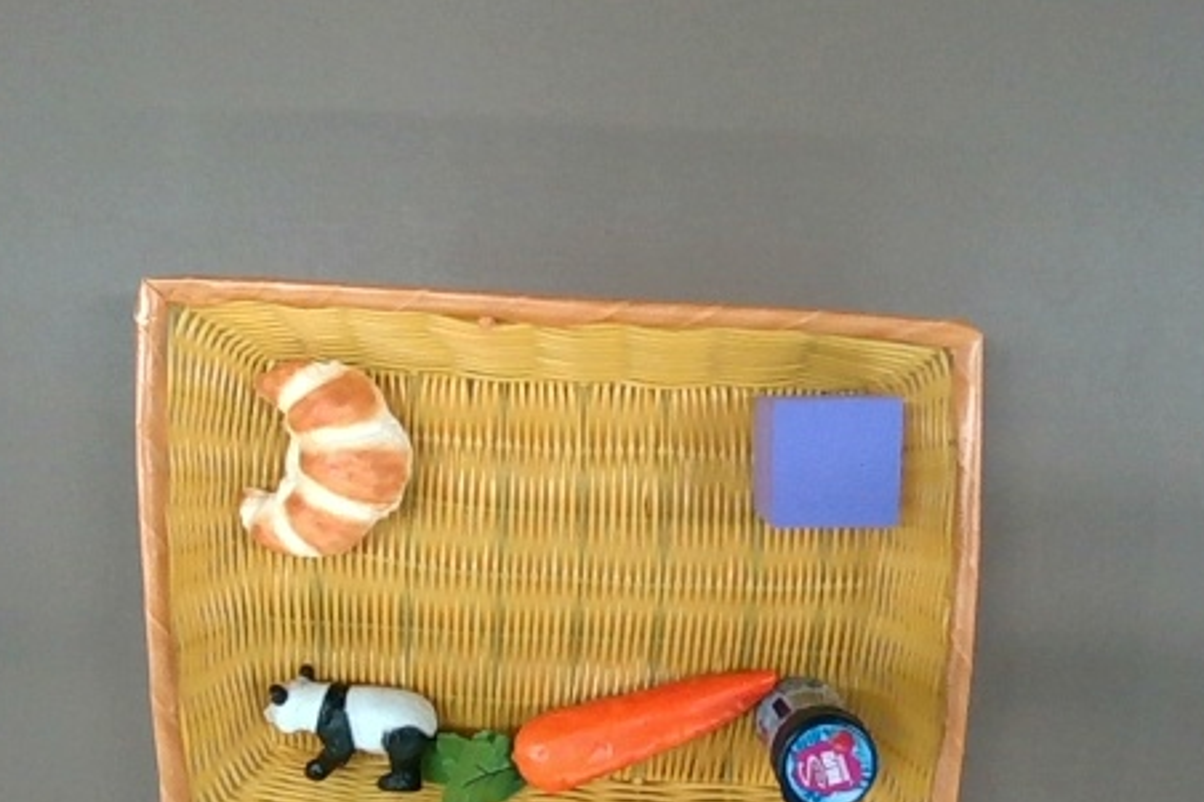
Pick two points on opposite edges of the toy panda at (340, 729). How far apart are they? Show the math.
Real size ~ 8.6 cm
Edge pixels: (264, 711), (425, 750)
Size in pixels = sqrt((425 - 264)**2 + (750 - 711)**2) = 166 px
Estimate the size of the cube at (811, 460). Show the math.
Real size ~ 6.8 cm
Edge pixels: (755, 460), (901, 460)
Size in pixels = 901 - 755 = 146 px
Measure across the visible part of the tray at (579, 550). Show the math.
Real size ~ 39.5 cm
Edge pixels: (145, 565), (972, 609)
Size in pixels = sqrt((972 - 145)**2 + (609 - 565)**2) = 828 px
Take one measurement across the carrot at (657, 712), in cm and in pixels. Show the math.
Real size ~ 13.7 cm
Edge pixels: (519, 765), (765, 672)
Size in pixels = sqrt((765 - 519)**2 + (765 - 672)**2) = 263 px
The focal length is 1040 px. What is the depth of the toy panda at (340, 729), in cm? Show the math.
Depth = focal length * real size / size in pixels = 1040 * 8.6 / 166 = 53.9 cm
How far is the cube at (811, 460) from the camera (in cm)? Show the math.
Depth = focal length * real size / size in pixels = 1040 * 6.8 / 146 = 48.4 cm
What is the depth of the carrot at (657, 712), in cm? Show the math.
Depth = focal length * real size / size in pixels = 1040 * 13.7 / 263 = 54.2 cm
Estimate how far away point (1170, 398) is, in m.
0.55
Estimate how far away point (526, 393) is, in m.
0.54
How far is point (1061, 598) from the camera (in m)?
0.56
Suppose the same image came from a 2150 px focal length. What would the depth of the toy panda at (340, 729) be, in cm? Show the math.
Depth = focal length * real size / size in pixels = 2150 * 8.6 / 166 = 111.4 cm
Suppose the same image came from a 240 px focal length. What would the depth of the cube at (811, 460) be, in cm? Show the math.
Depth = focal length * real size / size in pixels = 240 * 6.8 / 146 = 11.2 cm
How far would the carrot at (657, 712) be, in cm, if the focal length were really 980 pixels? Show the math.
Depth = focal length * real size / size in pixels = 980 * 13.7 / 263 = 51.0 cm
